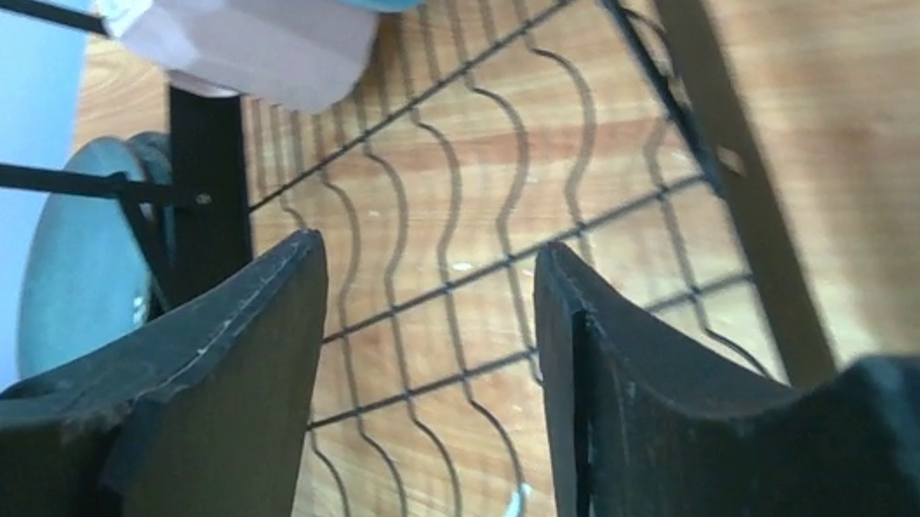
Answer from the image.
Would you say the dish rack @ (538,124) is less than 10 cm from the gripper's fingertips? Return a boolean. false
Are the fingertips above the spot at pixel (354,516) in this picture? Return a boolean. true
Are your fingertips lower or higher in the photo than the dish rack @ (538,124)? lower
